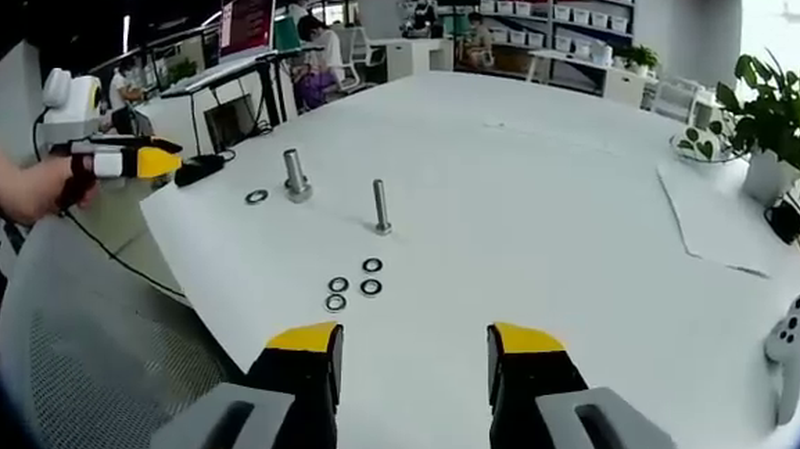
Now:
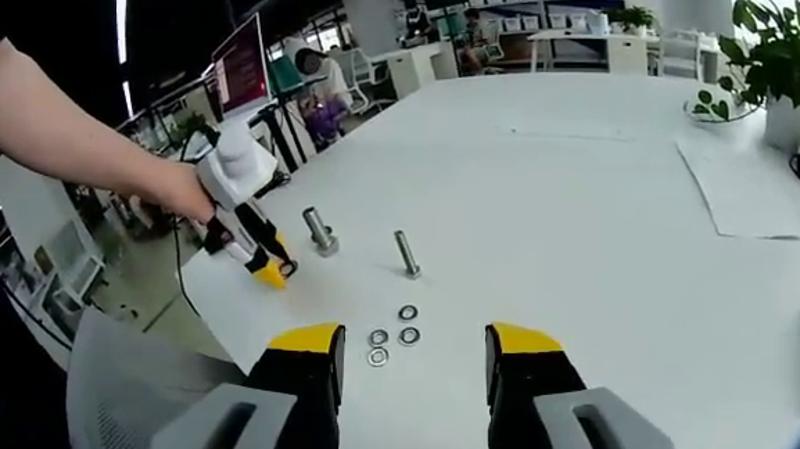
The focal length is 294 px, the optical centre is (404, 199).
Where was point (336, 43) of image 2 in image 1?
[339, 19]
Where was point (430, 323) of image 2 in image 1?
[395, 279]
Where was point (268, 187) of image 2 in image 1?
[247, 135]
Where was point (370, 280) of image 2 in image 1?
[339, 230]
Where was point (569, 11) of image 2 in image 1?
[575, 37]
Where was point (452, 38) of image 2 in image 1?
[455, 37]
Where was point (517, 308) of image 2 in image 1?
[487, 278]
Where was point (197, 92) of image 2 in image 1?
[193, 40]
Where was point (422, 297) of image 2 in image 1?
[389, 252]
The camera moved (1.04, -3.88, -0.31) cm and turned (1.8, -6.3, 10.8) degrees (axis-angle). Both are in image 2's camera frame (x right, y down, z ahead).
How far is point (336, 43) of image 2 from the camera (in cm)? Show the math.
Match in image 1: (339, 19)
Lens distortion: too large to triangulate
Depth ≈ 564.0 cm
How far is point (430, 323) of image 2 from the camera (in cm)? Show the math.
Match in image 1: (395, 279)
Lens distortion: too large to triangulate
Depth ≈ 25.5 cm
